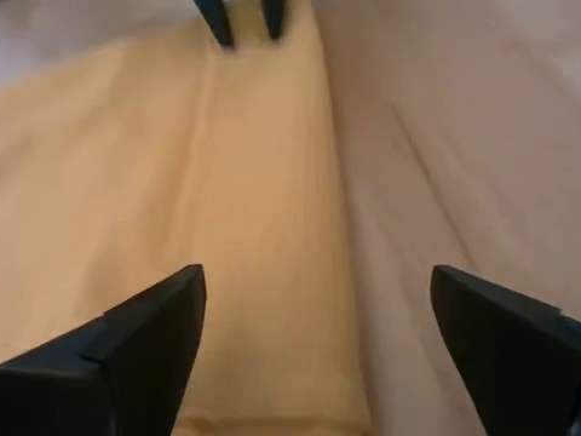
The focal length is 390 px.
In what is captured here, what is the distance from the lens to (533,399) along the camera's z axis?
7.2cm

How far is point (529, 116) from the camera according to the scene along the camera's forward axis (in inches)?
6.95

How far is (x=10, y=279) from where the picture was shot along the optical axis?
0.667 feet

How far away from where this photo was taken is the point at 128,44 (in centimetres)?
29.2

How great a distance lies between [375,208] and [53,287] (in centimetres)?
15.9

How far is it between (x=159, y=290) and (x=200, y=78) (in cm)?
19.1

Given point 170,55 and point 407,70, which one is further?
point 170,55

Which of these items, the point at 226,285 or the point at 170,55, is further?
the point at 170,55

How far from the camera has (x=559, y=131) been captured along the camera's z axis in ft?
0.552

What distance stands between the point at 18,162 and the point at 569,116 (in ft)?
1.030

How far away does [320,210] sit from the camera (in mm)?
172

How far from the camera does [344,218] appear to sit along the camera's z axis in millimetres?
173

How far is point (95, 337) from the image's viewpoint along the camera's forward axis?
6.8cm

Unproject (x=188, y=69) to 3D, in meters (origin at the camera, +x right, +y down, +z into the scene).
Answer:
(-0.068, -0.098, 0.259)

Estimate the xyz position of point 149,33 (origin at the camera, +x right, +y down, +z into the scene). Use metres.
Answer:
(-0.106, -0.138, 0.292)

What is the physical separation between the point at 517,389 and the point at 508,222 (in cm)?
9.1

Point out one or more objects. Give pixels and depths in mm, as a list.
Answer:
- folded strip (271,244): 167 mm

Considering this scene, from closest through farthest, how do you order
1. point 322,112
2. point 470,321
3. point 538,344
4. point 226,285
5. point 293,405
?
point 538,344 → point 470,321 → point 293,405 → point 226,285 → point 322,112
